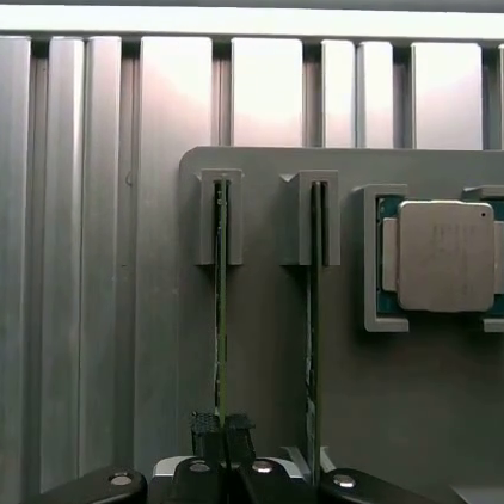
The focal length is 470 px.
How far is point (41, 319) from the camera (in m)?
0.201
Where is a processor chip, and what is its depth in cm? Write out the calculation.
Location: (444, 256)
Edge pixels: (444, 312), (446, 200)
Span in the image = sqrt((446 - 444)^2 + (312 - 200)^2) = 112 px
Actual span ≈ 4.4 cm
Depth = focal length * actual span / span in the image = 470 * 4.4 / 112 = 18.5 cm
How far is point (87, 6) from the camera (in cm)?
20.6
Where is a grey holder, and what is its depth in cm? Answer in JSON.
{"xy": [413, 401], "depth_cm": 19.3}
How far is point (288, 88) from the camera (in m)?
0.204
